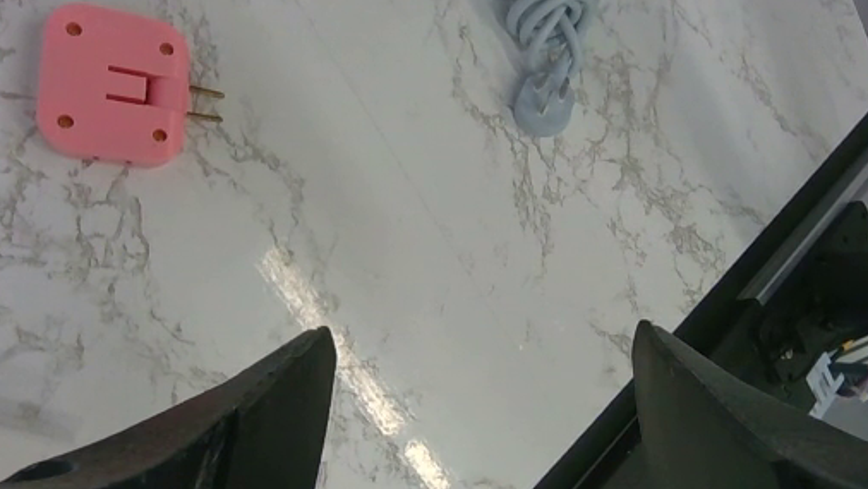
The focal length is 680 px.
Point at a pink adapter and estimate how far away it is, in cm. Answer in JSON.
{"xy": [114, 67], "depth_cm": 28.8}
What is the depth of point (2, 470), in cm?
24.5
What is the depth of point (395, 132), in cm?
37.5
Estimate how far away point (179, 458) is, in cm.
7.8
